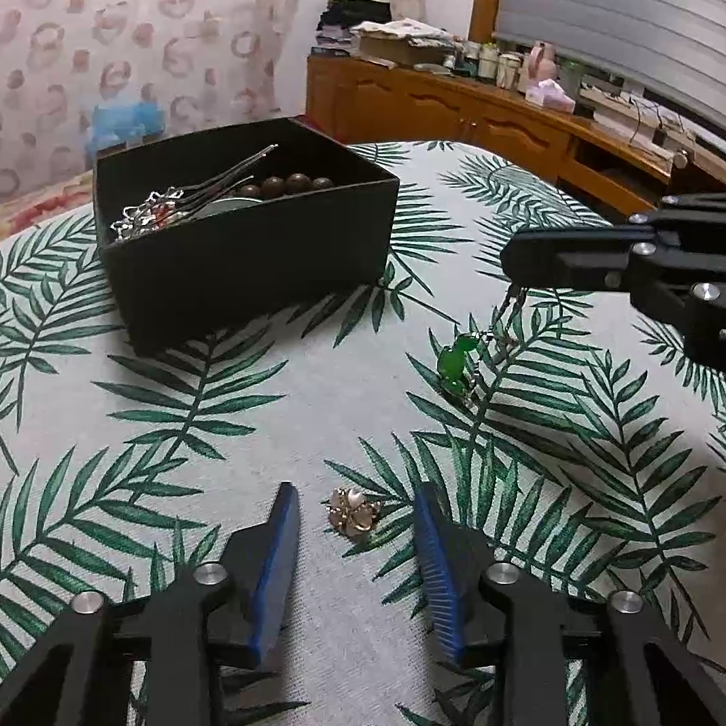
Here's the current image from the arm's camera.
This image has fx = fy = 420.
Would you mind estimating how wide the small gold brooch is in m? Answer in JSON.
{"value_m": 0.017}
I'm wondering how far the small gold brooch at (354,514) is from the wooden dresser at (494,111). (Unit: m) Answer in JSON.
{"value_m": 1.472}
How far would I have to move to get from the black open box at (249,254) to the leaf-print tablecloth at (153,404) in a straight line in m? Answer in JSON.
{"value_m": 0.069}
